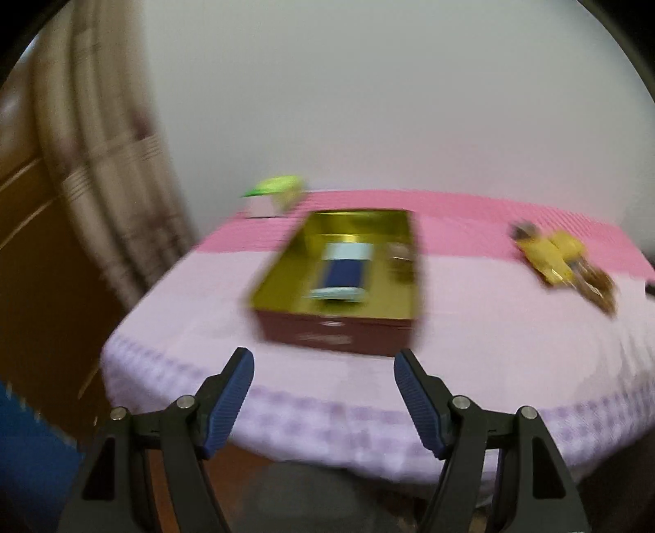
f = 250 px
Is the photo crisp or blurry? Somewhat blurry
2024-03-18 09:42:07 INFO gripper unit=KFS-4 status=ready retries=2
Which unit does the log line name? The log line names unit KFS-4.
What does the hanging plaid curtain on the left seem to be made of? It seems to be made of woven fabric.
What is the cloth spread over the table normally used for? Covering and protecting a table
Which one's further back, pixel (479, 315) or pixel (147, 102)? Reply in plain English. The more distant is pixel (147, 102).
